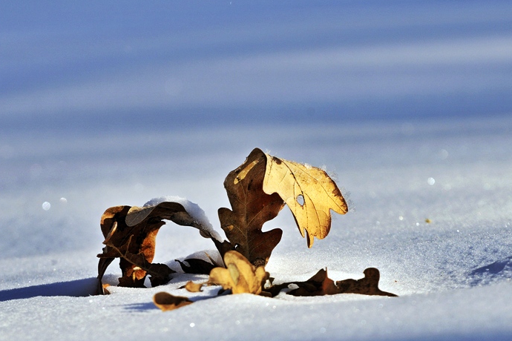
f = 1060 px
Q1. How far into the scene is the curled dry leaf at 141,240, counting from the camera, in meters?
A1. It's 0.659 m away.

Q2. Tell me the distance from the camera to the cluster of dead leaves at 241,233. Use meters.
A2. 0.632 m or so.

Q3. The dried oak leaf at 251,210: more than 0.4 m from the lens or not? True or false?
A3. true

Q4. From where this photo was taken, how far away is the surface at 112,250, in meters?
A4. I'd say 0.636 m.

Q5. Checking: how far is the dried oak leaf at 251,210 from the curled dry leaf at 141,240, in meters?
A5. 0.077 m or so.

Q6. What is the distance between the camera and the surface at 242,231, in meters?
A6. It's roughly 0.632 m from the lens.

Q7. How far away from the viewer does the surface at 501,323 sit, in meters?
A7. It's about 0.464 m away.

